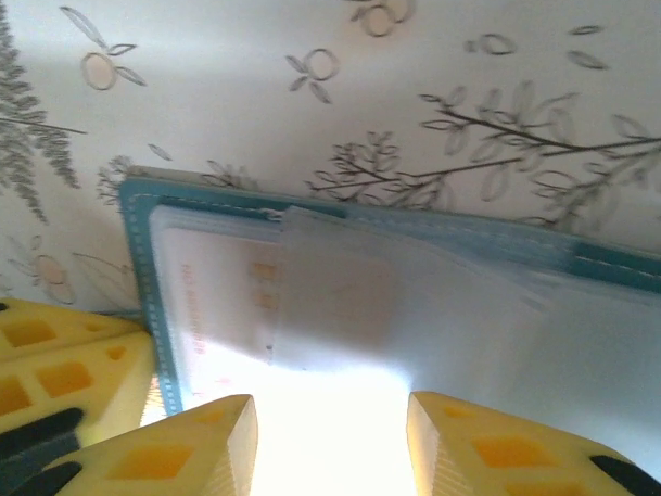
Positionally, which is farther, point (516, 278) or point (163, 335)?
point (163, 335)

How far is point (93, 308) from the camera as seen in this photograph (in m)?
0.130

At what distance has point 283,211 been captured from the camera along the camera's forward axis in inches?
3.59

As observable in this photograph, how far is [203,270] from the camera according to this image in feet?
0.326

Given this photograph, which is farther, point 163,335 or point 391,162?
point 163,335

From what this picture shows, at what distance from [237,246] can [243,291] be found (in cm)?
1.1

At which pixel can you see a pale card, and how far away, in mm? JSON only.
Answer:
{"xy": [221, 300], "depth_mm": 101}

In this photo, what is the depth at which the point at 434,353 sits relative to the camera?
88 millimetres

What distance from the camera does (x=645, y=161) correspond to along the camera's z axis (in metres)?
0.071

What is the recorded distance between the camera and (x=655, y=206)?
0.074m

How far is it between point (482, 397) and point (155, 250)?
0.273ft

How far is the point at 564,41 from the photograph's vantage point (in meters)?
0.067

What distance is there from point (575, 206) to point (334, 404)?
0.068 meters

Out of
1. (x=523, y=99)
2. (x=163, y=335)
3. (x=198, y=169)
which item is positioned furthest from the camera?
(x=163, y=335)

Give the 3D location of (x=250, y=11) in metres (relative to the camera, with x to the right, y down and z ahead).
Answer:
(-0.015, -0.044, 0.079)

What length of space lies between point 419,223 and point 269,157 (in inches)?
1.36

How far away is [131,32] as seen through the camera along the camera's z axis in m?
0.087

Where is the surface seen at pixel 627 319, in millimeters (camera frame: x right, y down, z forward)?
(55, 13, 78)
